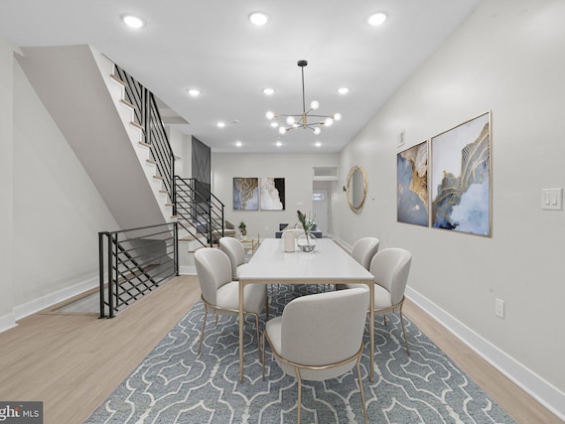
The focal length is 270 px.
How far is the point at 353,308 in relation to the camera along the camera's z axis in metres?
1.24

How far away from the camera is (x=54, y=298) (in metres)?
3.44

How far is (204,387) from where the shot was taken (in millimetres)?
1773

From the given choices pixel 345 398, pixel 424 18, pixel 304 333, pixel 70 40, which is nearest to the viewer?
pixel 304 333

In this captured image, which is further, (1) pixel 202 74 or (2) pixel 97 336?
(1) pixel 202 74

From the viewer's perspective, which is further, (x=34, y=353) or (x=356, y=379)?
(x=34, y=353)

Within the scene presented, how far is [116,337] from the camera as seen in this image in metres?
2.49

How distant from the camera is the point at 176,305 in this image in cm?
326

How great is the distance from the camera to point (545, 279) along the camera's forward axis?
1.56 metres

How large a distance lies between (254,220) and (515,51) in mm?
7322

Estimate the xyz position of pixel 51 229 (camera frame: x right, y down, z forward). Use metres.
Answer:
(-2.91, 0.23, 3.49)

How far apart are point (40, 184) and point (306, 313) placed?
3.78m

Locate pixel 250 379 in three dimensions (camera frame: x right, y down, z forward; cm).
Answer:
(-21, 114, 184)

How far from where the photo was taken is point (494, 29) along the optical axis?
193cm

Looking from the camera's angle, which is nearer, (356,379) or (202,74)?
(356,379)

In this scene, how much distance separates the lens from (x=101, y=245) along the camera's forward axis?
9.55ft

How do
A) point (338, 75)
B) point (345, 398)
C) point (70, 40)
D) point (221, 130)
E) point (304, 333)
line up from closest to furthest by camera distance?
point (304, 333)
point (345, 398)
point (70, 40)
point (338, 75)
point (221, 130)

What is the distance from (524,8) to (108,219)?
17.9 feet

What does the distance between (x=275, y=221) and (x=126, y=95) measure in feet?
18.2

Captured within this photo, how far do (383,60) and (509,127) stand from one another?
1.62 meters

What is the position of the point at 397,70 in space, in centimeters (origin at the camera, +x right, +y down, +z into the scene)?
(137, -168, 313)

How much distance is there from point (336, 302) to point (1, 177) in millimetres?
3305

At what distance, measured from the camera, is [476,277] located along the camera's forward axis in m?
2.16
